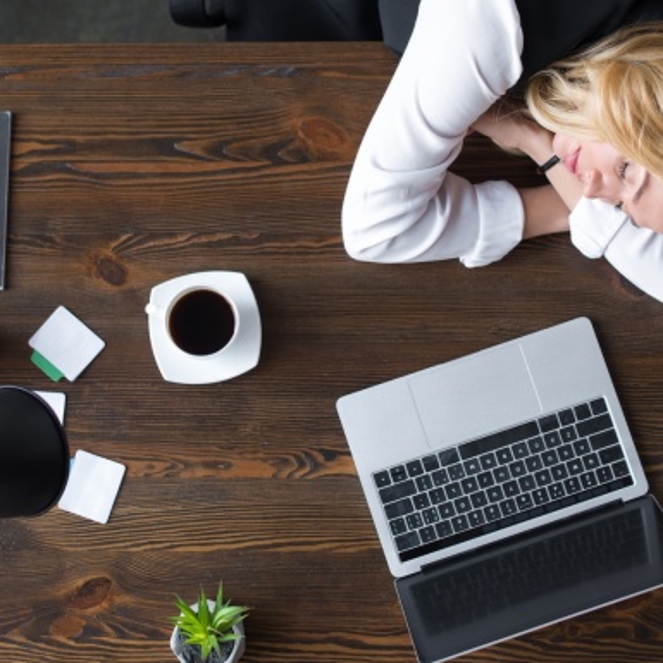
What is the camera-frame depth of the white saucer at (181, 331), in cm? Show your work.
Opposite edges: (147, 327), (262, 327)
Actual span across the view ≈ 13.4 cm
Span in pixels = 262 - 147 = 115 px
Focal length ≈ 920 px
Distance = focal length * actual span / span in pixels = 920 * 13.4 / 115 = 107.2 cm
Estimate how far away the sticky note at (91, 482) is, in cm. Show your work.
Opposite edges: (102, 456), (81, 517)
Actual span across the view ≈ 7.5 cm
Span in pixels = sqrt((102 - 81)^2 + (517 - 456)^2) = 65 px
Distance = focal length * actual span / span in pixels = 920 * 7.5 / 65 = 106.2 cm
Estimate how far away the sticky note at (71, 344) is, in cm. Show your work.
Opposite edges: (85, 324), (42, 372)
Actual span across the view ≈ 7.6 cm
Span in pixels = sqrt((85 - 42)^2 + (372 - 324)^2) = 64 px
Distance = focal length * actual span / span in pixels = 920 * 7.6 / 64 = 109.2 cm
